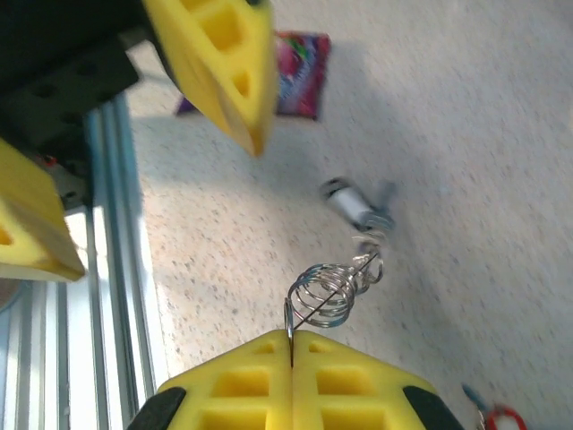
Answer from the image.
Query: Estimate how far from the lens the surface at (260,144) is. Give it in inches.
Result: 3.8
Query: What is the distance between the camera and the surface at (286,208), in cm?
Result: 33.7
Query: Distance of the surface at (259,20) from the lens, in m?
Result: 0.094
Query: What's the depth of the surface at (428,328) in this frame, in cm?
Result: 27.5
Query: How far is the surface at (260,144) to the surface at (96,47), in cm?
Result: 8.0
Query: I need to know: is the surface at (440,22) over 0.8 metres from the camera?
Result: no
